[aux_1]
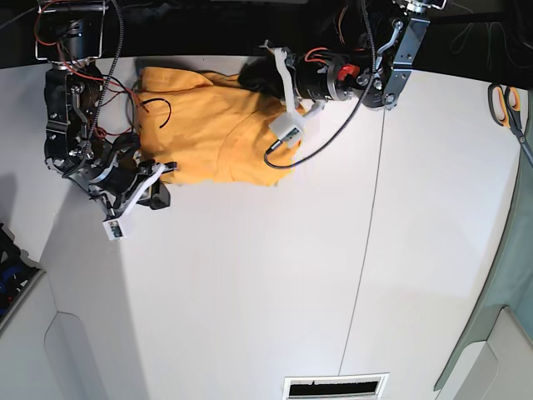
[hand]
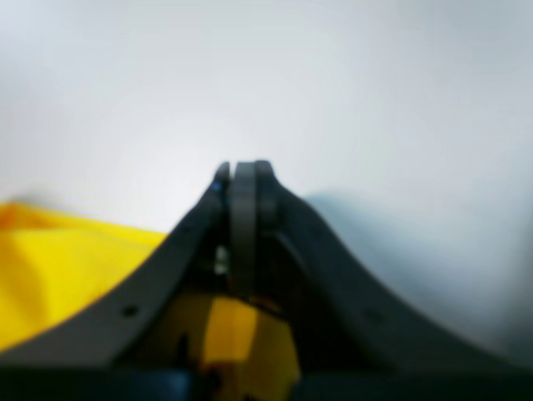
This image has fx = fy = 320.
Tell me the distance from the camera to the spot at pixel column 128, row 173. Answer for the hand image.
16.7 centimeters
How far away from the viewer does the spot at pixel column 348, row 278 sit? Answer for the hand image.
6.8 centimeters
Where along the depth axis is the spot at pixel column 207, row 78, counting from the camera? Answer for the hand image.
16.1 centimeters
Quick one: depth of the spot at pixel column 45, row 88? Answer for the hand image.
18.6 centimeters
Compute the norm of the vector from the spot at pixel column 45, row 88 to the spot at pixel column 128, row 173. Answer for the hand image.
8.2 centimeters
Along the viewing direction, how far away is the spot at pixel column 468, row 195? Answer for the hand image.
13.1 centimeters
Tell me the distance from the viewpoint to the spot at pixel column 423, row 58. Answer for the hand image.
14.0 centimeters
